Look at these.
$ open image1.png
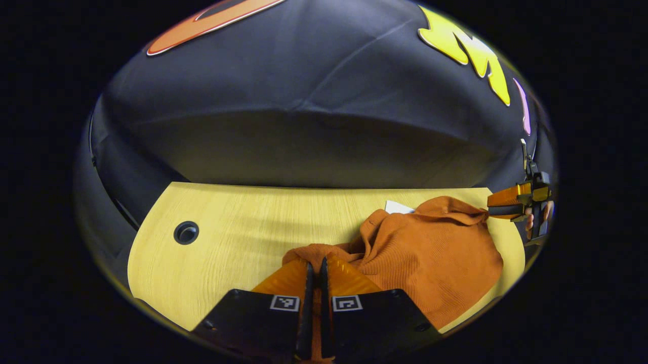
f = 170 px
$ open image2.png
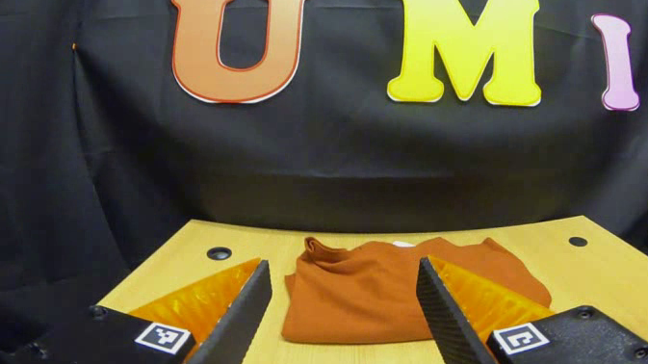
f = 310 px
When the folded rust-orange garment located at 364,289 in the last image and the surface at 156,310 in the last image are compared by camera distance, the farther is the folded rust-orange garment located at 364,289 in the last image.
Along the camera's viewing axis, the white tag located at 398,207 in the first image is 277 millimetres out.
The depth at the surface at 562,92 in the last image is 482 millimetres.
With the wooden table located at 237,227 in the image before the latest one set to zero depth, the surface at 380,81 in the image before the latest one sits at -83 millimetres.
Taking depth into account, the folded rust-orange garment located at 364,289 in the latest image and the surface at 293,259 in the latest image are 173 millimetres apart.
